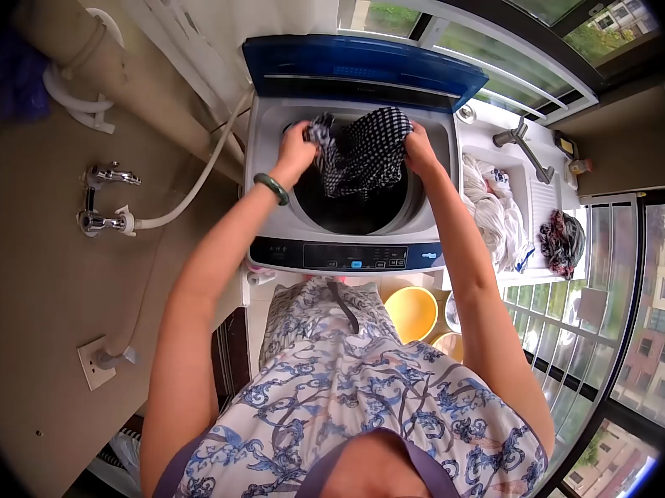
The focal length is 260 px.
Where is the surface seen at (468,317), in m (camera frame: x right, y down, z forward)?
(0.198, 0.102, 0.326)

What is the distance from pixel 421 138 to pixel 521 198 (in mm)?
674

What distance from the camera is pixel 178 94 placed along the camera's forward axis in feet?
1.41

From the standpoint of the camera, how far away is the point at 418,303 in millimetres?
1334

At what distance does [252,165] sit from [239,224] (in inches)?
10.63

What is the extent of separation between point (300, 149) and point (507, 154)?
79.0 centimetres

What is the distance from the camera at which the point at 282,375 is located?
0.28 m

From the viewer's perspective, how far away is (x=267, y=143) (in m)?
0.54

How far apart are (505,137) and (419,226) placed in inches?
18.19

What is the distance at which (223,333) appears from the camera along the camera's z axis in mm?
1445

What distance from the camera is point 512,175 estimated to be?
0.81 meters

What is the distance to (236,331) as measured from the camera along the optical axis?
142.2 cm

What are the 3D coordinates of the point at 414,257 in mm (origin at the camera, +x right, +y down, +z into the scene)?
(203, 23, 609)

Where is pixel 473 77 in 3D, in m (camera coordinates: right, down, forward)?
(0.303, -0.362, 0.393)

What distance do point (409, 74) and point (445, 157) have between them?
0.782 ft

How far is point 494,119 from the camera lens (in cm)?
70.3

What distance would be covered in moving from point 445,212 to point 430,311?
1.11 meters

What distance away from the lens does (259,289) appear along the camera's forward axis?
1.49 metres
